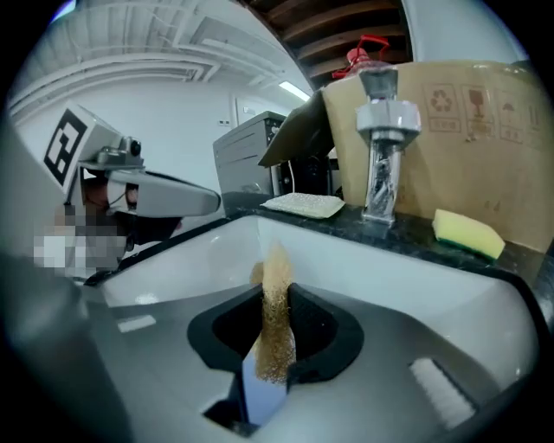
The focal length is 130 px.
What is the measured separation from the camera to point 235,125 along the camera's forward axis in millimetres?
2013

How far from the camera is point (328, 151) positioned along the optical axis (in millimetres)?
718

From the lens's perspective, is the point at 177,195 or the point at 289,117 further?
the point at 289,117

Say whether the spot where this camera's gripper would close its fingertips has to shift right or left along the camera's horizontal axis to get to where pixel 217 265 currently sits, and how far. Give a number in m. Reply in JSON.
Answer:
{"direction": "left", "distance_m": 0.099}

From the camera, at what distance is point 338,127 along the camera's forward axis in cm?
19.6

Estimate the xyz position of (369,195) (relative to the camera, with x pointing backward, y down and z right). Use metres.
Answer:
(-0.159, -0.031, 0.125)

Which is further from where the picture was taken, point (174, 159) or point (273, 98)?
point (273, 98)

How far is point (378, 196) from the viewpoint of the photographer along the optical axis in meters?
0.15

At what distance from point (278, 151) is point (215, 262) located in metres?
0.32

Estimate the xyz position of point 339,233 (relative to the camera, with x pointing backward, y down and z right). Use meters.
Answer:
(-0.153, 0.018, 0.075)

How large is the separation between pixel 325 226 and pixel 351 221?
0.04 metres

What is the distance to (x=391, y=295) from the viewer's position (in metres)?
0.12

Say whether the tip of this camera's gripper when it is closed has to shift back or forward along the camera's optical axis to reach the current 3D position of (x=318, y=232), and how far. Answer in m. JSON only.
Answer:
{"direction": "forward", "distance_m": 0.075}

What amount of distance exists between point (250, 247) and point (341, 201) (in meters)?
0.19

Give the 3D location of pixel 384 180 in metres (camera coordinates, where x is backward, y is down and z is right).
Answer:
(-0.136, -0.049, 0.134)

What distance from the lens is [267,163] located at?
1.202 feet

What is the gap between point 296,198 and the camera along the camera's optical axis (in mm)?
237

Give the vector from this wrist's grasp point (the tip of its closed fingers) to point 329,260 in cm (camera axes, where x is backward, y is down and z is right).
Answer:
(-7.2, 0.9, 8.0)

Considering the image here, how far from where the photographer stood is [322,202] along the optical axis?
0.20 metres

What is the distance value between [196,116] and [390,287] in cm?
257.6

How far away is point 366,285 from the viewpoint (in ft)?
0.47

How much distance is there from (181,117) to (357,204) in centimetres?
240.9

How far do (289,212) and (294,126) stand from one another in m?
0.22

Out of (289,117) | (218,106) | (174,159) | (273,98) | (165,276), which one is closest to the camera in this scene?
(165,276)

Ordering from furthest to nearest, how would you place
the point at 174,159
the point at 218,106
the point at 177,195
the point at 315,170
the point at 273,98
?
the point at 273,98
the point at 218,106
the point at 174,159
the point at 315,170
the point at 177,195

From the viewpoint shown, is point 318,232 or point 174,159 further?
point 174,159

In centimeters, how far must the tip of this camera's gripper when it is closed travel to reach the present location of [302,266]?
12.2
